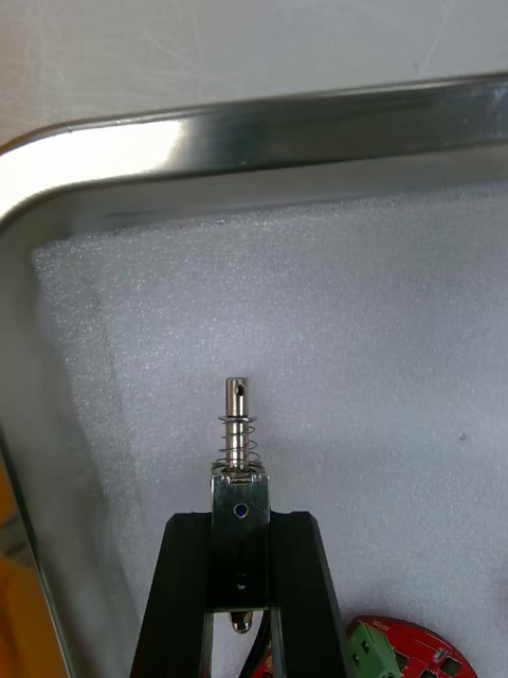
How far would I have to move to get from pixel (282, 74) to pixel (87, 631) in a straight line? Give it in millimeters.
approximately 155 mm

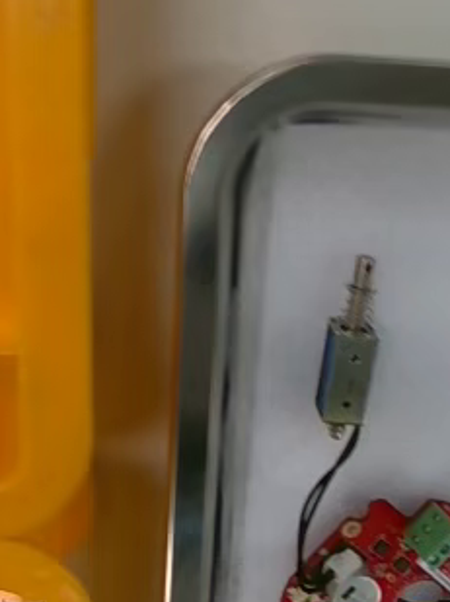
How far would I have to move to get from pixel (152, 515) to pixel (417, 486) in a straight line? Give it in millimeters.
approximately 92 mm

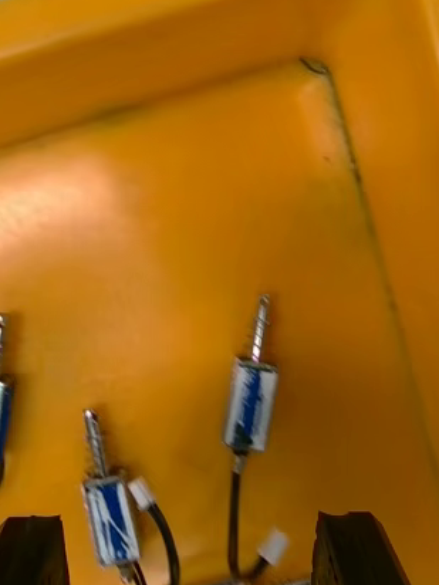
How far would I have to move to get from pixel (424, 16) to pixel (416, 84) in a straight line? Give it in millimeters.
approximately 18 mm

